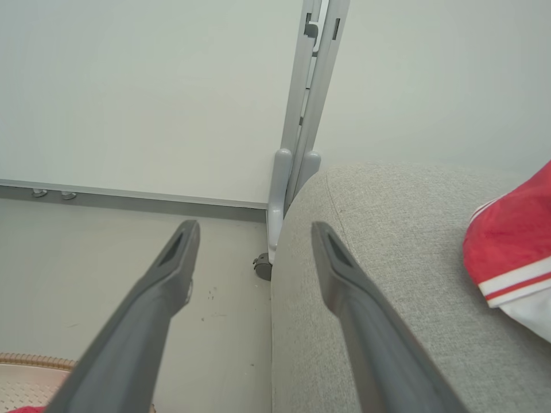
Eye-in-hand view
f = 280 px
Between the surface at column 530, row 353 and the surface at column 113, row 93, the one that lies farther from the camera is the surface at column 113, row 93.
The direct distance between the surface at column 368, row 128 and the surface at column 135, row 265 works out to 60.4 centimeters.
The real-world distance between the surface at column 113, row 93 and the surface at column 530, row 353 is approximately 70.7 centimeters.
